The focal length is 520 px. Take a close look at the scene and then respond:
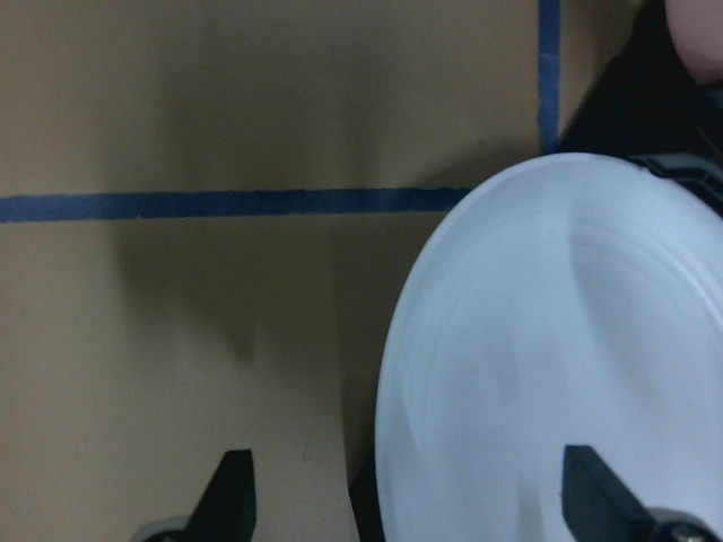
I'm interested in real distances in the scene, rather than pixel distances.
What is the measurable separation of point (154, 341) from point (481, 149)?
0.15 metres

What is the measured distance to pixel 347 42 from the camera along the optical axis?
204 millimetres

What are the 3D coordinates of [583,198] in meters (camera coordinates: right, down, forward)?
(0.082, -0.028, 0.197)

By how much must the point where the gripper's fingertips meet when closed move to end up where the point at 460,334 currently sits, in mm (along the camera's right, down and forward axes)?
(23, -35, 34)

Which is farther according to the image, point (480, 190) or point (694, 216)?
point (694, 216)

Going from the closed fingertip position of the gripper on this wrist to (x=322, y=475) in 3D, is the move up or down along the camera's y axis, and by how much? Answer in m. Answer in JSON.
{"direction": "down", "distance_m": 0.029}

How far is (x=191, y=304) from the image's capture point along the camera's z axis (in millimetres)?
205

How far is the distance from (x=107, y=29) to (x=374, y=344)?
0.511ft

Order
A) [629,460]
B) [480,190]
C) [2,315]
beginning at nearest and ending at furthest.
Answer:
1. [480,190]
2. [2,315]
3. [629,460]

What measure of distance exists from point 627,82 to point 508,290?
0.344 ft

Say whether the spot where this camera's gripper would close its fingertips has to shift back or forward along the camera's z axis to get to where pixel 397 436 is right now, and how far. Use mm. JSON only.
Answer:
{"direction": "forward", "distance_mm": 22}

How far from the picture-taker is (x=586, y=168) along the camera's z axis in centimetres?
18.9

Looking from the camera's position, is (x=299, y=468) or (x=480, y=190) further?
(x=299, y=468)

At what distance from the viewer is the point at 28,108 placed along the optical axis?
0.613 ft

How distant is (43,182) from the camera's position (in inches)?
7.50

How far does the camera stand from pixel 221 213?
203mm

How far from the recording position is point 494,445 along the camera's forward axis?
0.659 ft

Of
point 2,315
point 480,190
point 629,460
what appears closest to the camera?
point 480,190

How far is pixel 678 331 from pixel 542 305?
0.211 feet

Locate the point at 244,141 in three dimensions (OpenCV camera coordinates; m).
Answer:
(-0.046, -0.051, 0.202)

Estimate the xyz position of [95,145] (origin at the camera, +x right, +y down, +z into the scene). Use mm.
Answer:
(-99, -47, 192)

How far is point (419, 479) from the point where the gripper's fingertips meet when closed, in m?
0.03

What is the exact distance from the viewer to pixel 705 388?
0.22 meters

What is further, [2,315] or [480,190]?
[2,315]

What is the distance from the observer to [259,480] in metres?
0.22

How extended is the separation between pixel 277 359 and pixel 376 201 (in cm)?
7.6
